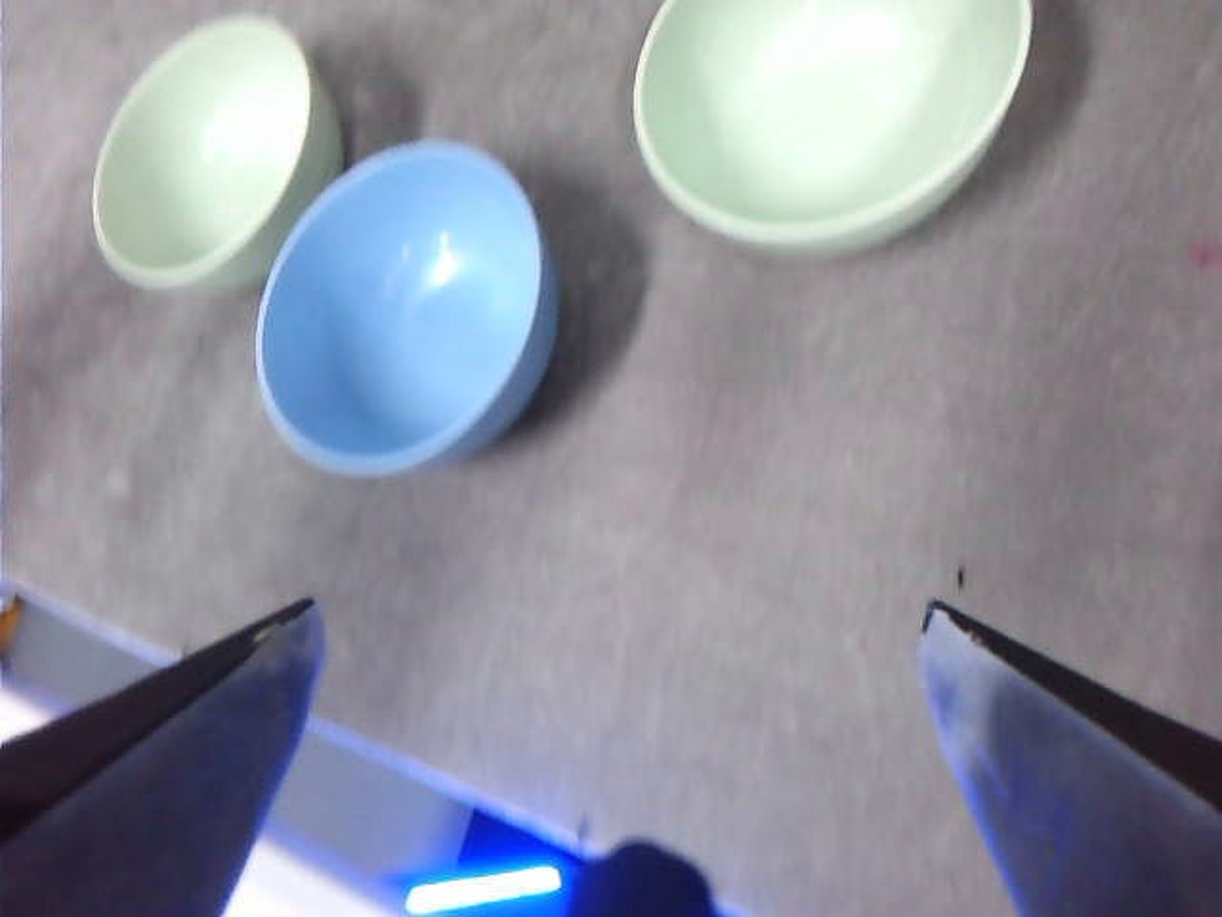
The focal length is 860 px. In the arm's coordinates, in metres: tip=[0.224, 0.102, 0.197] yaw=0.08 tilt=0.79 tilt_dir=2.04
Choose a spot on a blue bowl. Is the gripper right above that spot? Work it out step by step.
Blue bowl: pixel (405, 300)
Going straight down, the gripper lands at: (812, 704)
Error right in the image: about -0.177 m
Error up in the image: about 0.187 m
Image right, in the arm's axes = (cos(yaw), sin(yaw)) = (cos(0.08), sin(0.08)) = (0.997, 0.080)
Image up, in the arm's axes = (-sin(yaw), cos(yaw)) = (-0.080, 0.997)
Move = error right * image right + error up * image up = -0.177 * (0.997, 0.080) + 0.187 * (-0.080, 0.997) = (-0.191, 0.172) m
New position = tip + move = (0.224, 0.102) + (-0.191, 0.172) = (0.033, 0.274) m
Length of the move = sqrt((-0.191)^2 + 0.172^2) = 0.257 m
Lined up (within 0.02 m)? 0.257 >= 0.02, so no
